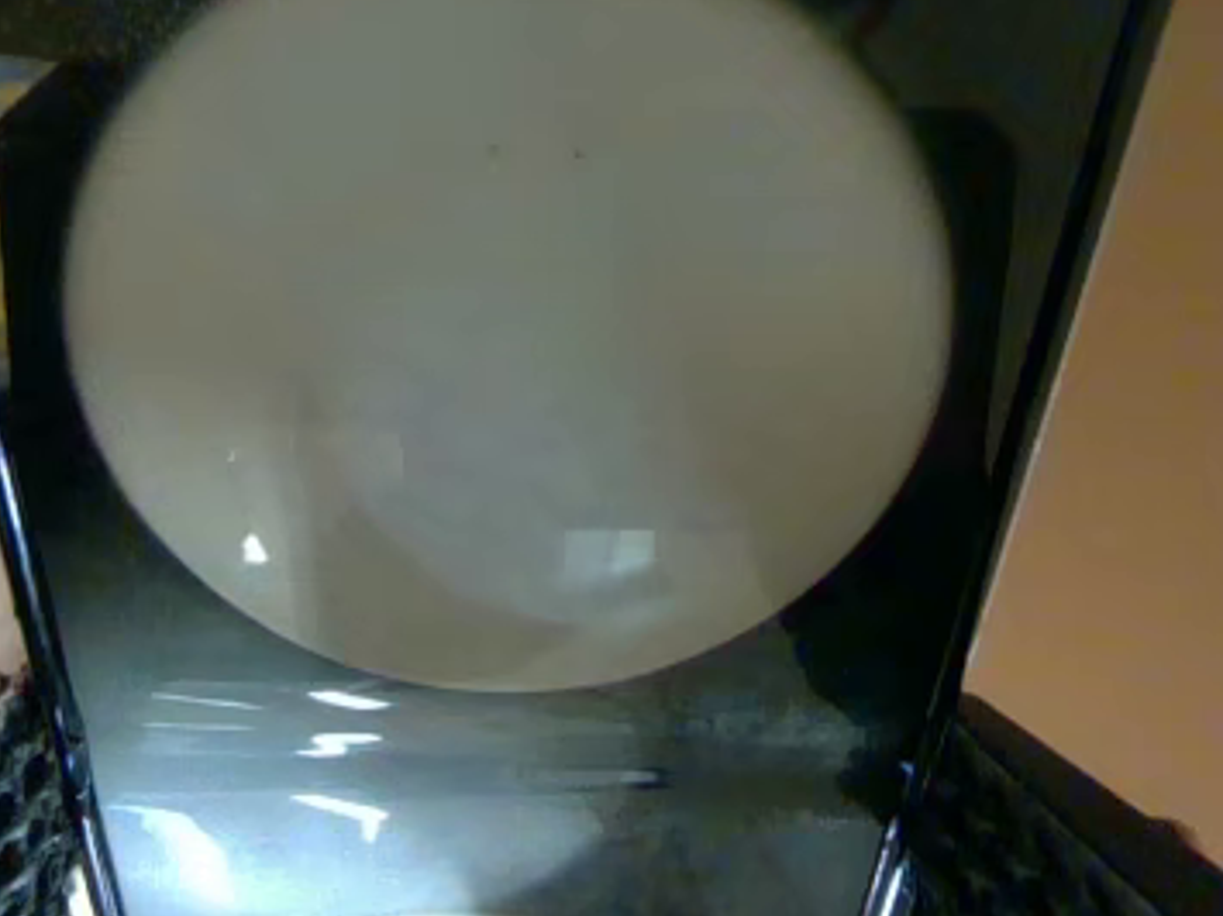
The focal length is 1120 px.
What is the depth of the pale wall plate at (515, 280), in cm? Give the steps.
Actual size ≈ 5.7 cm
Edges: (70, 343), (949, 263)
Size in the image = √((949 − 70)² + (343 − 263)²) = 883 px
Distance from the camera = focal length × actual size ÷ size in the image = 1120 × 5.7 ÷ 883 = 7.2 cm
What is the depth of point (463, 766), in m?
0.09
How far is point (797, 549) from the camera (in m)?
0.08
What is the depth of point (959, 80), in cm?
6.7
